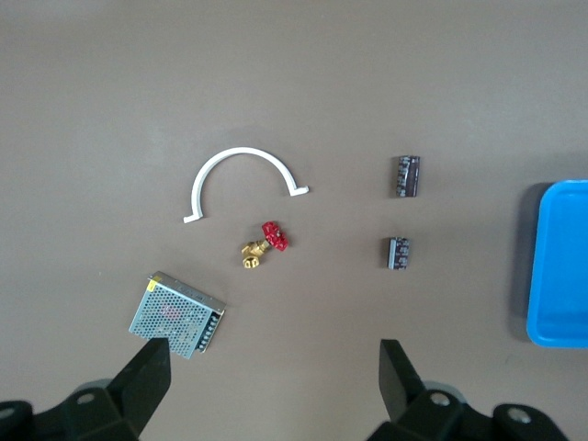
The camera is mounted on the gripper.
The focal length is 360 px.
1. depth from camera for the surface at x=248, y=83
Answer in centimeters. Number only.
54.1
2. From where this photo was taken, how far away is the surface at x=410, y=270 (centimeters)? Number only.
58.0
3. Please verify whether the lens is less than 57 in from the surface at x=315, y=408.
yep
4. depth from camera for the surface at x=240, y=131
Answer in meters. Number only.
0.553
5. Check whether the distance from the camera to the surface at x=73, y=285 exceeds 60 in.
nope
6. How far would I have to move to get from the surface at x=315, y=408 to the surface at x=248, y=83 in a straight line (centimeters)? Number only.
55.7
